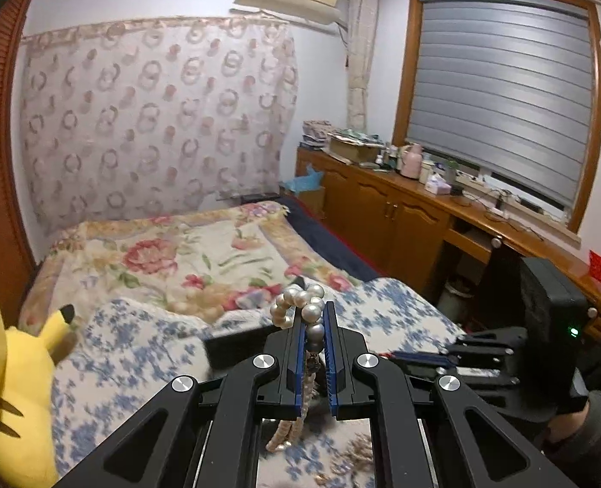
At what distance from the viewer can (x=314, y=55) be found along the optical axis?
1894mm

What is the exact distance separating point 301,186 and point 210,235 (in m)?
0.978

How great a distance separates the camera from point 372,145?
1.741m

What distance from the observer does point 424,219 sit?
135.7 centimetres

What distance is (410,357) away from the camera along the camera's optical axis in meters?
0.186

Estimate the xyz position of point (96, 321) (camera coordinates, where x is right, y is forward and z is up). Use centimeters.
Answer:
(-57.5, 54.8, -21.3)

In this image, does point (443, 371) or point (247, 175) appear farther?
point (247, 175)

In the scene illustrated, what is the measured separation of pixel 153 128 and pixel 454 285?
2.377 m

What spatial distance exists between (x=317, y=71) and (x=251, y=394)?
8.210 ft

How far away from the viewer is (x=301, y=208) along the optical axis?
1.539 metres

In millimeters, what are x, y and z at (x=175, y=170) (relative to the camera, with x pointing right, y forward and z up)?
(-974, 1820, 567)

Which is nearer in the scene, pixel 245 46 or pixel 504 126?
pixel 504 126

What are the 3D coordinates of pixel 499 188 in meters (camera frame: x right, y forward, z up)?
(1.245, 1.285, 0.353)

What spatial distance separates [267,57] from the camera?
5.649ft

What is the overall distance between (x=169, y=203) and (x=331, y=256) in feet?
4.782

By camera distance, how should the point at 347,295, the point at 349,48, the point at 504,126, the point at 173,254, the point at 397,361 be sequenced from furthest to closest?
the point at 349,48 > the point at 504,126 > the point at 173,254 > the point at 347,295 > the point at 397,361

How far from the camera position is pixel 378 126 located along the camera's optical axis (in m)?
1.976

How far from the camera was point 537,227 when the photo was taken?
1039 mm

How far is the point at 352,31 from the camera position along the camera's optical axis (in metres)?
1.701

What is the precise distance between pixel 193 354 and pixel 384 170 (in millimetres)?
1755

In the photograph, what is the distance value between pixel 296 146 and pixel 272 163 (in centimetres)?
29.2

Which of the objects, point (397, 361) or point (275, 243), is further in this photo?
point (275, 243)

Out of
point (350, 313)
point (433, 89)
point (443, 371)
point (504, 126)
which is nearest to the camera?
point (443, 371)
